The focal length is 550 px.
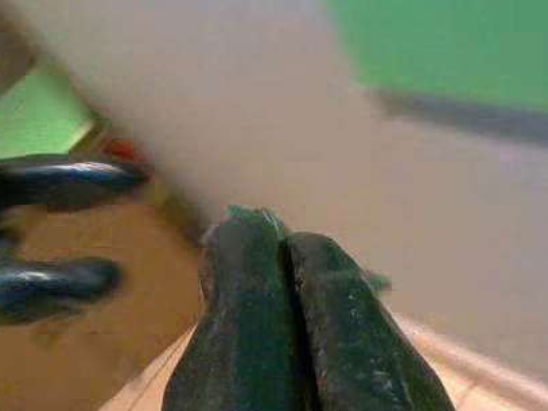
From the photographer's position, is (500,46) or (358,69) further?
(358,69)

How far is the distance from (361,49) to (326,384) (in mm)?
329

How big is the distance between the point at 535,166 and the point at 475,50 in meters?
0.106

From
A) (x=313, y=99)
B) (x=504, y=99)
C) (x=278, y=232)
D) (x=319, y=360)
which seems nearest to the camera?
(x=319, y=360)

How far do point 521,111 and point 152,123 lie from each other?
58.2 cm

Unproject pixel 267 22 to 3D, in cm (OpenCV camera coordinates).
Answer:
(-0.6, -13.8, 41.4)

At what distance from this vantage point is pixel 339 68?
1.332 feet

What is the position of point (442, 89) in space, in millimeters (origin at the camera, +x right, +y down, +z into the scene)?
(103, -71, 343)

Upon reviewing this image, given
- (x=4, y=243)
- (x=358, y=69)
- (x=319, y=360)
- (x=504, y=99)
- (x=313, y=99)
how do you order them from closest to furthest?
1. (x=319, y=360)
2. (x=4, y=243)
3. (x=504, y=99)
4. (x=358, y=69)
5. (x=313, y=99)

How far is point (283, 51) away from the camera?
0.435 meters

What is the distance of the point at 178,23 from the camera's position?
50.8cm

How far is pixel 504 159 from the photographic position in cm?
37.8

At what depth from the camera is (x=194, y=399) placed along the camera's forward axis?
0.059 meters

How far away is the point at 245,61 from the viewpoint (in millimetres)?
487

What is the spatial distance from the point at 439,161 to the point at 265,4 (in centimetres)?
17.7

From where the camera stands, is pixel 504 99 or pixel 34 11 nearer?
pixel 504 99

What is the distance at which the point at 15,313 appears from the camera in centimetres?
19.2

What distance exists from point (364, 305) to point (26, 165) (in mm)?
203

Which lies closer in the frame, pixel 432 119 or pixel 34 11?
pixel 432 119

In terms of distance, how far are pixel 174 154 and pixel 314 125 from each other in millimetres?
394

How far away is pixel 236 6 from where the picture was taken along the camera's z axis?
0.427m

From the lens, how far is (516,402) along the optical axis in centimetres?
77.3

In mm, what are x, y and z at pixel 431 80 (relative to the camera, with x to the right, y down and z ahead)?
(96, -77, 342)
